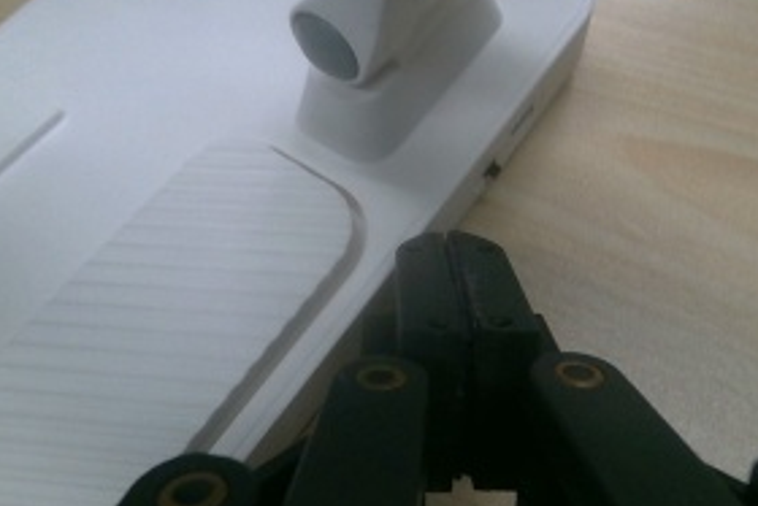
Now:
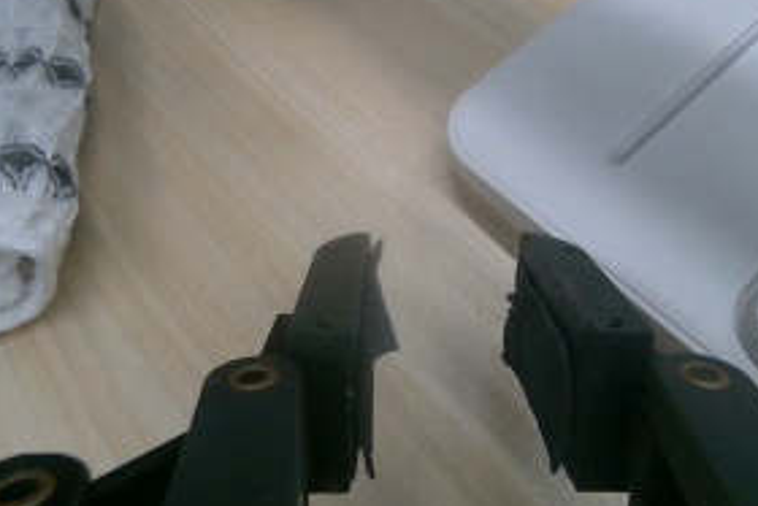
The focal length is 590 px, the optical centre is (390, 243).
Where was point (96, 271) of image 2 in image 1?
out of view
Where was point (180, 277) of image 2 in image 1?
out of view
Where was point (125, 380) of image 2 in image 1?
out of view
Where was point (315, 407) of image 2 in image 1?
on the gripper
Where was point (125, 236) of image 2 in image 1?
out of view
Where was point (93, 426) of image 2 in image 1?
out of view
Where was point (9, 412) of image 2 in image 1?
out of view
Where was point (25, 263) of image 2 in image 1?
out of view
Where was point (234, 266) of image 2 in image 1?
out of view
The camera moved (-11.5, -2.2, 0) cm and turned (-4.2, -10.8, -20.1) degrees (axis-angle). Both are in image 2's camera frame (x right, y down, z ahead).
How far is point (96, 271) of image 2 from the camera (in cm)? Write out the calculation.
Match in image 1: out of view, so can't triangulate
Depth: about 15.2 cm
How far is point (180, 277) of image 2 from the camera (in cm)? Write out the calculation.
Match in image 1: out of view, so can't triangulate
Depth: about 14.9 cm
